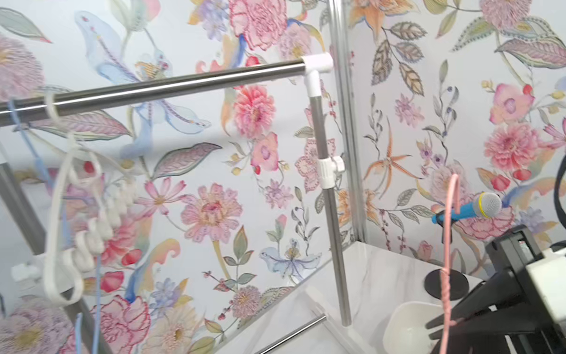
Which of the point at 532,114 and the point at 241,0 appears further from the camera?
the point at 241,0

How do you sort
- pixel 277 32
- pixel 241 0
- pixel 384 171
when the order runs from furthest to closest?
pixel 384 171
pixel 277 32
pixel 241 0

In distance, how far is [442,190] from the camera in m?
0.842

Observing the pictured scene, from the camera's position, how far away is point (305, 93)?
93.6 centimetres

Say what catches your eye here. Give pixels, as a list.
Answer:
- hanger wire (447,307)

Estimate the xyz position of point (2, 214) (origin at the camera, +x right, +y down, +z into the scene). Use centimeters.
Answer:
(-42.2, 6.1, 57.7)

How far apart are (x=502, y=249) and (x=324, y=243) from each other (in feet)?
2.767

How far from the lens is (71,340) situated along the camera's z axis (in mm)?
640

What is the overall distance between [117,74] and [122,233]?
0.276m

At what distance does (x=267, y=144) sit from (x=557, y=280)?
0.758m

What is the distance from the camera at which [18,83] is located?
0.581 metres

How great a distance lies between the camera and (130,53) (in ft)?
2.196

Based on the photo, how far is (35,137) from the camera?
0.596 meters

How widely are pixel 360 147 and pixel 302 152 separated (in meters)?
0.218

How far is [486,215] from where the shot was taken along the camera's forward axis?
23.57 inches

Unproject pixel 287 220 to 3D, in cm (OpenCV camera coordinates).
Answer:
(2.1, 12.4, 94.0)

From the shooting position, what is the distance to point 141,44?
679mm

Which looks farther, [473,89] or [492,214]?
[473,89]
